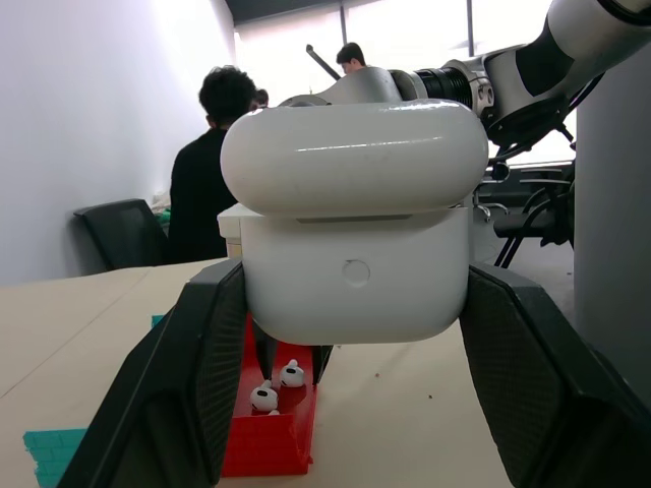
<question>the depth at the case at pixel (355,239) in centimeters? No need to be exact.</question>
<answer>9 cm</answer>
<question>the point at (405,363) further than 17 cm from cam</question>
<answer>Yep</answer>
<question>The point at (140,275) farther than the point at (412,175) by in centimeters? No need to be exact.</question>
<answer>67 cm</answer>
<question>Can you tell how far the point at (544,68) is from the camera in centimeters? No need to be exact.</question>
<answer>29 cm</answer>
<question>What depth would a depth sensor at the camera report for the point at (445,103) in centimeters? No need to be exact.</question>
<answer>8 cm</answer>
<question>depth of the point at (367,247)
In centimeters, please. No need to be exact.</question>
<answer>8 cm</answer>
